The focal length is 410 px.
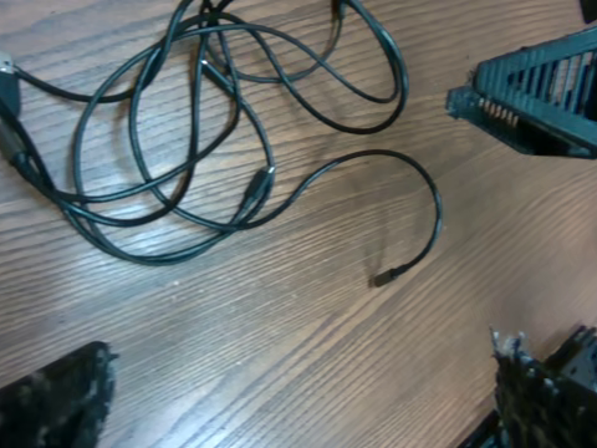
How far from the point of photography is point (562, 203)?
0.55 metres

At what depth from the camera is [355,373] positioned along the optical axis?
1.203ft

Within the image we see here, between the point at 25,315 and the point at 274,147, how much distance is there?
209mm

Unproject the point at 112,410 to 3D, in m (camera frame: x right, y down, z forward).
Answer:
(-0.124, 0.124, 0.271)

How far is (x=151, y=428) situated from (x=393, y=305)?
9.18 inches

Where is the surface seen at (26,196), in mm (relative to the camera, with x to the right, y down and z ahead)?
(-168, -17, 254)

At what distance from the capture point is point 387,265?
39.1 centimetres

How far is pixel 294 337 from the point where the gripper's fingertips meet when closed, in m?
0.25

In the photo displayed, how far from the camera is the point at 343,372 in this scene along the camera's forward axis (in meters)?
0.36

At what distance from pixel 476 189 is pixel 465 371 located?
0.20m

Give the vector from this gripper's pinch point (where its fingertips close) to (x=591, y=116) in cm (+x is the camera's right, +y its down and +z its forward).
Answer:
(14.3, -8.7, 9.9)

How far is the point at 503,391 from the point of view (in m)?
0.09

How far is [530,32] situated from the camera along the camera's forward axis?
53.0cm

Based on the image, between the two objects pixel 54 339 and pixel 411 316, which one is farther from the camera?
pixel 411 316

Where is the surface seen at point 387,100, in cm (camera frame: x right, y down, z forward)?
(8.8, -12.2, 39.6)

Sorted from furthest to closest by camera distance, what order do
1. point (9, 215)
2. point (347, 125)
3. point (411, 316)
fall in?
point (411, 316)
point (347, 125)
point (9, 215)

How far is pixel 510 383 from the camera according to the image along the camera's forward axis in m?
0.09

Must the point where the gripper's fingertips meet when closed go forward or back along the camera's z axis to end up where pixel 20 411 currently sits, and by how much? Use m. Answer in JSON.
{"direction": "back", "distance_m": 0.028}

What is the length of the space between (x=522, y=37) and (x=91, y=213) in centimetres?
55.7

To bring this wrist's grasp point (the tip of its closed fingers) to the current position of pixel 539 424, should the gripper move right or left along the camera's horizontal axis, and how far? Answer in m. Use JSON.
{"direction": "right", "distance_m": 0.046}

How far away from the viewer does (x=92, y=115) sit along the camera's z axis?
0.897 feet

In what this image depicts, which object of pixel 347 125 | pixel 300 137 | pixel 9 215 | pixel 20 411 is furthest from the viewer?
pixel 347 125

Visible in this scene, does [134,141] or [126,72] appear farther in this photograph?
[126,72]

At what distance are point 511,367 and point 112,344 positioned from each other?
0.26 m

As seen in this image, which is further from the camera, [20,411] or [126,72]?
[126,72]

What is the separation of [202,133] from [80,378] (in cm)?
24.8

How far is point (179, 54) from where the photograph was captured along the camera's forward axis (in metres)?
0.30
